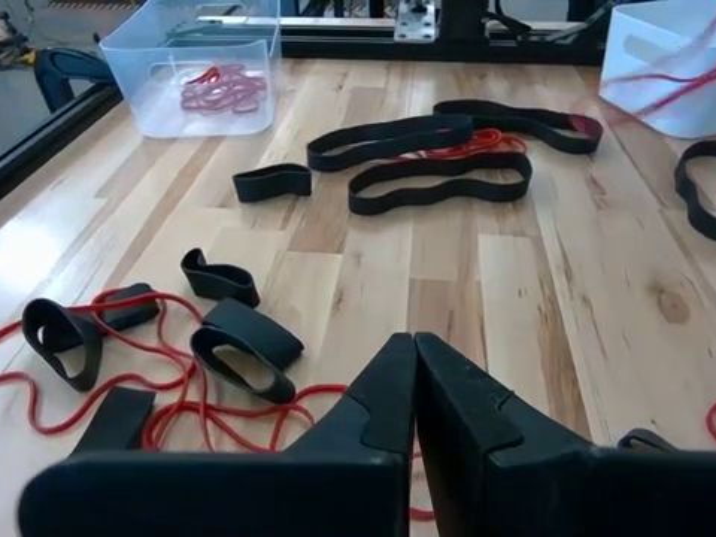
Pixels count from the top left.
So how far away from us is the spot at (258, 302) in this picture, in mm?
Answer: 285 mm.
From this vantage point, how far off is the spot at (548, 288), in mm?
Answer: 286 mm.
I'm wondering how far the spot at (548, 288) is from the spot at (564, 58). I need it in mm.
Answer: 409 mm.
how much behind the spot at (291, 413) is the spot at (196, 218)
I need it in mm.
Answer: 125 mm.
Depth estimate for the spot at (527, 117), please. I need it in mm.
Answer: 441 mm.
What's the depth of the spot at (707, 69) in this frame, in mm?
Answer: 374 mm.
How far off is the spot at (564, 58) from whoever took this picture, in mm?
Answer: 570 mm.
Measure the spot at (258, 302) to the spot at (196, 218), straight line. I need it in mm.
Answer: 105 mm.
